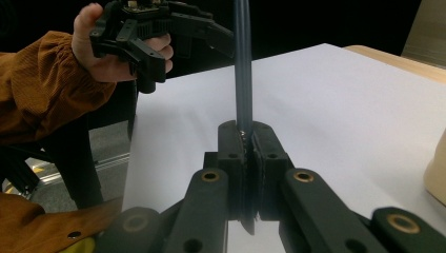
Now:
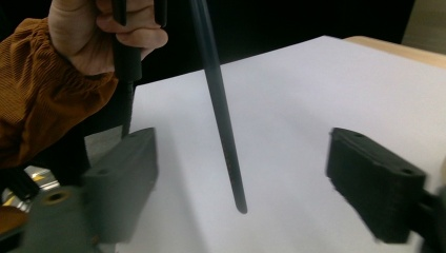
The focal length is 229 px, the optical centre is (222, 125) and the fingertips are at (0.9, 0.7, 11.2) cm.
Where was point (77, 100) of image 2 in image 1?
[86, 98]
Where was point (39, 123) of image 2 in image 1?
[58, 115]
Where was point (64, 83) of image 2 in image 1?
[80, 85]
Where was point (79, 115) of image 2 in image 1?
[87, 109]
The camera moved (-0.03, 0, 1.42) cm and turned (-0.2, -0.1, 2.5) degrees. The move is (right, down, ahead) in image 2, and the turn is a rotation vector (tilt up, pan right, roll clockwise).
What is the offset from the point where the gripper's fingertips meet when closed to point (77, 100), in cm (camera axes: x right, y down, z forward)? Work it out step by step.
In image 1: (86, 98)
Lens distortion: small
Without the rotation = (86, 98) rotated by (0.2, 0.1, -2.5) degrees = (85, 103)
Parallax in x = 85 - 77 = 8 px, too small to triangulate
Estimated depth ≈ 24.9 cm
Right of the camera ≈ -15.9 cm
Down from the camera ≈ -2.8 cm
Offset = (right, down, depth) - fingertips = (-15.9, -2.8, 24.9) - (0.9, 0.7, 11.2) = (-16.8, -3.5, 13.7) cm
Between the fingers? no
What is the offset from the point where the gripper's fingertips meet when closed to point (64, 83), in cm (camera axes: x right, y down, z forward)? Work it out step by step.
In image 1: (80, 85)
Lens distortion: too large to triangulate
Estimated depth ≈ 23.1 cm
Right of the camera ≈ -16.1 cm
Down from the camera ≈ -4.3 cm
Offset = (right, down, depth) - fingertips = (-16.1, -4.3, 23.1) - (0.9, 0.7, 11.2) = (-17.0, -5.0, 11.9) cm
Between the fingers? no
